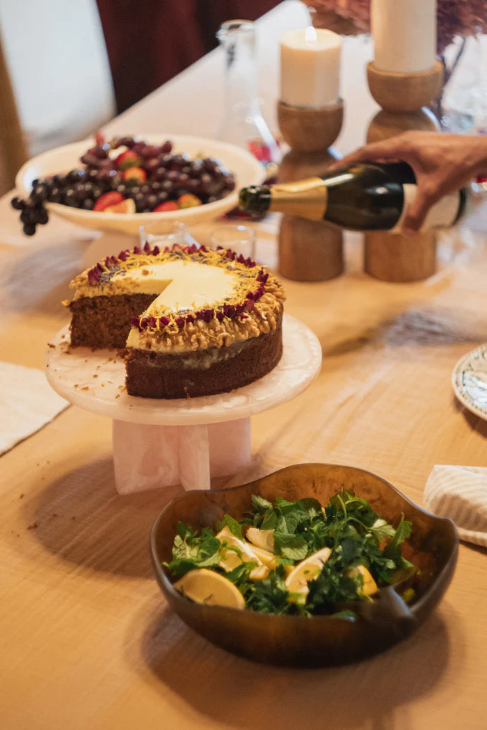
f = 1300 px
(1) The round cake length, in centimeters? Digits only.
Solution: 23
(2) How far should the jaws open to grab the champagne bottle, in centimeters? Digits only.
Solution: 8
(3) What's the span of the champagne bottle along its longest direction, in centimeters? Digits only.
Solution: 29
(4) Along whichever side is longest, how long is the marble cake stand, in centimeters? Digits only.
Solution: 27
